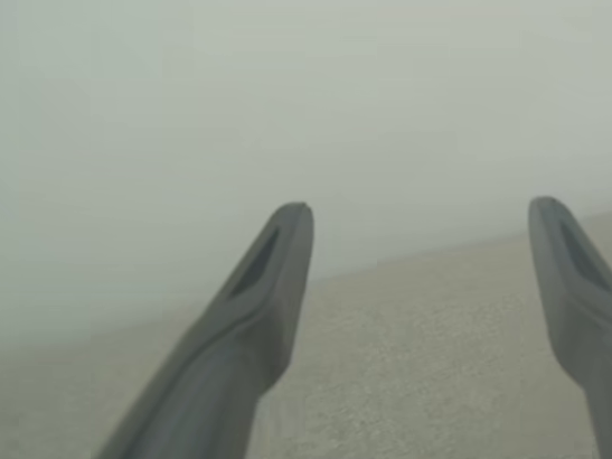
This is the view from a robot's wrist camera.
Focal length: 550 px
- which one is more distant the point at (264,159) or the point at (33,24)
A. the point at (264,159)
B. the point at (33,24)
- A
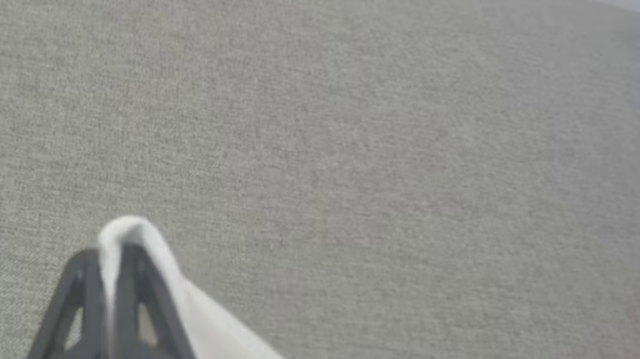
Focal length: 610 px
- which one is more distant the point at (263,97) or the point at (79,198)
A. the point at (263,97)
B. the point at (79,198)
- A
